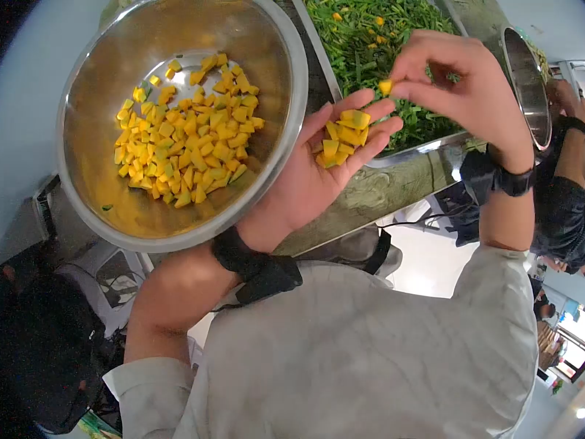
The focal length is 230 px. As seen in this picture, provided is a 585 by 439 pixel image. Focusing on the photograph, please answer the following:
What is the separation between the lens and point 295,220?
0.237m

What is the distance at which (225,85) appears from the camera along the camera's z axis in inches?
9.35

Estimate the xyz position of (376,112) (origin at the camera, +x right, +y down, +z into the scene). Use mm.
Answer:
(81, -105, 193)

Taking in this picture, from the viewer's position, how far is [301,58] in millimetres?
155

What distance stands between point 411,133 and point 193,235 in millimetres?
300

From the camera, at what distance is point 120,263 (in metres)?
0.233

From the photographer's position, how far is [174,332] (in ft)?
0.702

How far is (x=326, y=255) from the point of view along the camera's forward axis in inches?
16.05

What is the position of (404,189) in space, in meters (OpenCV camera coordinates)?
(0.175, -0.048, 0.320)

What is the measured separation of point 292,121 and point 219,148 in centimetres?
10.0

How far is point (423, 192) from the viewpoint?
0.330 meters

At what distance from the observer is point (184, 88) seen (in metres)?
0.237

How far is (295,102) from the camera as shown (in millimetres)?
165

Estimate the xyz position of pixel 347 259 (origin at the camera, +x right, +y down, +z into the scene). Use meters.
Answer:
(0.103, 0.076, 0.409)
